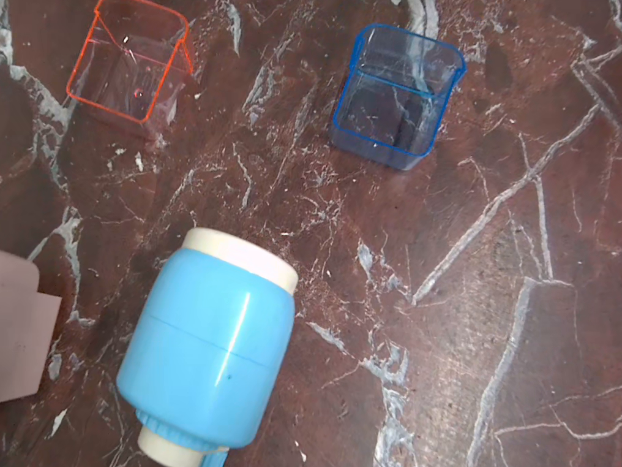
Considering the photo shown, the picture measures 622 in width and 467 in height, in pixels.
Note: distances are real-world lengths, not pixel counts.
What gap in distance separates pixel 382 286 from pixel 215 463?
0.392ft

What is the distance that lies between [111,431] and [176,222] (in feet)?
0.367

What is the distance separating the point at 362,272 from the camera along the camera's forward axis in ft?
0.761

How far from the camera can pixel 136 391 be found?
129 millimetres

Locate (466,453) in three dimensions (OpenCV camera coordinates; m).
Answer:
(0.074, 0.102, 0.216)

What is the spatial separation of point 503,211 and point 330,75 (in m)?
0.119

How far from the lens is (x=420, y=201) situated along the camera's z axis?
0.802 ft

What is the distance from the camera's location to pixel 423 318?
23.0 cm

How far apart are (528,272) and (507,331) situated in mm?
31

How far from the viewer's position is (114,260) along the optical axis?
217 millimetres

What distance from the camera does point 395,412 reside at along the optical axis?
0.711ft

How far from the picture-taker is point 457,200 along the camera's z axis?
0.810ft

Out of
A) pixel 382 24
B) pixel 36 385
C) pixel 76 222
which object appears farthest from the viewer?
pixel 382 24

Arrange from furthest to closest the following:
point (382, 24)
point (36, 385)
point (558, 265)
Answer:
point (382, 24) → point (558, 265) → point (36, 385)

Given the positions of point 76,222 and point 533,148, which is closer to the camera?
point 76,222

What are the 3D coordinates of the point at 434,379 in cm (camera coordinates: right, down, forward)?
(6.0, 7.0, 22.3)

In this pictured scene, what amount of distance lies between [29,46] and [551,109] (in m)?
0.315

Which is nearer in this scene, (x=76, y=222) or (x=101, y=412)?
(x=101, y=412)

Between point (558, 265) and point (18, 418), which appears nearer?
point (18, 418)

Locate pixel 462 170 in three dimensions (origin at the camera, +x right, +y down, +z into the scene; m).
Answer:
(0.079, -0.032, 0.251)

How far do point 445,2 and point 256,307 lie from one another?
0.224 meters

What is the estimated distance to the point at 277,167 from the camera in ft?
0.790

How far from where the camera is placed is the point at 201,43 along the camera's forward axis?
254 millimetres
